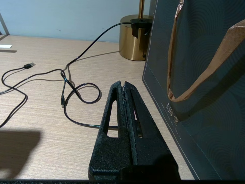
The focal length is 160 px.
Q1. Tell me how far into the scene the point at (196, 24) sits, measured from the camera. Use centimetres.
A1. ~24.2 cm

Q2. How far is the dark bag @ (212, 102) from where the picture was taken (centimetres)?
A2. ~23.7 cm

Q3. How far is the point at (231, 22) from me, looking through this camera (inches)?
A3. ~7.5 in

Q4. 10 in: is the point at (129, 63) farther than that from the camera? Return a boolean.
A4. true

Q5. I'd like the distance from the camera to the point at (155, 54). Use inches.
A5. ~15.1 in

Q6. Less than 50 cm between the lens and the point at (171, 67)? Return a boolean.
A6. true

